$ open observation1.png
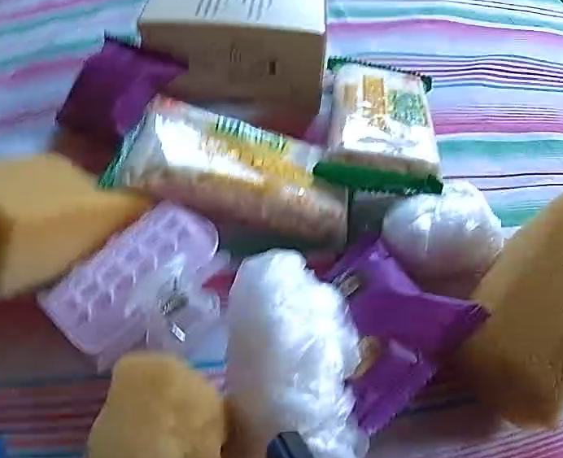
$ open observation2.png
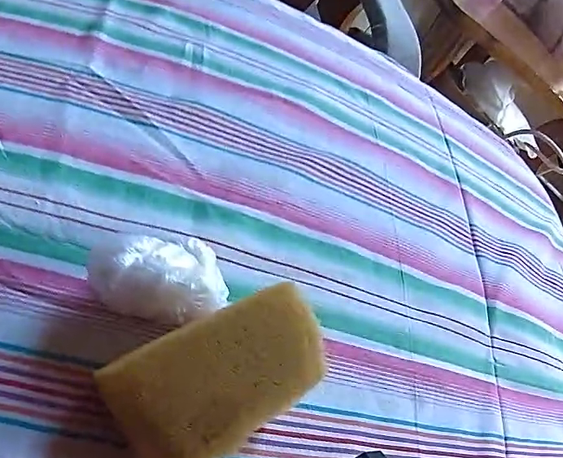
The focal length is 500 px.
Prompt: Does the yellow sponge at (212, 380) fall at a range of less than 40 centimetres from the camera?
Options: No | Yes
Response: Yes

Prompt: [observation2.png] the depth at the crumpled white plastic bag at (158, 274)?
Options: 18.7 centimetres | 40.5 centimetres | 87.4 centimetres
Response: 18.7 centimetres

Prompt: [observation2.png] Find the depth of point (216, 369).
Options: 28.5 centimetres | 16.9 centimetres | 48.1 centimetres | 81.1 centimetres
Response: 16.9 centimetres

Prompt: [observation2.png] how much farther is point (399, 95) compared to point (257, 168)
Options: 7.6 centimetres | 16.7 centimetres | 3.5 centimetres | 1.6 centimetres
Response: 16.7 centimetres

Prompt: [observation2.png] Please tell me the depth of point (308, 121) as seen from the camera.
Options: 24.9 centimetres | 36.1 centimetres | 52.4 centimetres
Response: 36.1 centimetres

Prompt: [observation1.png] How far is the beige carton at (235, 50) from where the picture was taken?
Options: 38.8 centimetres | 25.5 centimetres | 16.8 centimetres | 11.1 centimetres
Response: 25.5 centimetres

